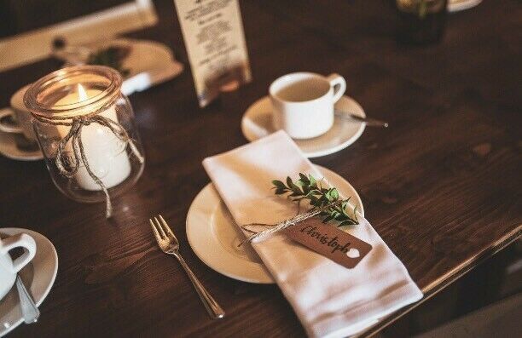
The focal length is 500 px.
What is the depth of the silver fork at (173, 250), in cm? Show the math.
Endpoints: (151, 217), (217, 319)
Physical size ≈ 15.7 cm
Apparent size = √((217 - 151)² + (319 - 217)²) = 121 px
Depth = focal length × physical size / apparent size = 500 × 15.7 / 121 = 64.9 cm
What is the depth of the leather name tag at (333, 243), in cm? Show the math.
Endpoints: (288, 226), (360, 262)
Physical size ≈ 9.4 cm
Apparent size = √((360 - 288)² + (262 - 226)²) = 80 px
Depth = focal length × physical size / apparent size = 500 × 9.4 / 80 = 58.8 cm
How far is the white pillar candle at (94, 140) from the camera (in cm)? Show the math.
Endpoints: (99, 113), (118, 185)
Physical size ≈ 10.9 cm
Apparent size = √((118 - 99)² + (185 - 113)²) = 74 px
Depth = focal length × physical size / apparent size = 500 × 10.9 / 74 = 73.6 cm
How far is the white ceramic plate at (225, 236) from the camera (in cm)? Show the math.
Endpoints: (187, 242), (363, 212)
Physical size ≈ 23.1 cm
Apparent size = √((363 - 187)² + (242 - 212)²) = 179 px
Depth = focal length × physical size / apparent size = 500 × 23.1 / 179 = 64.5 cm
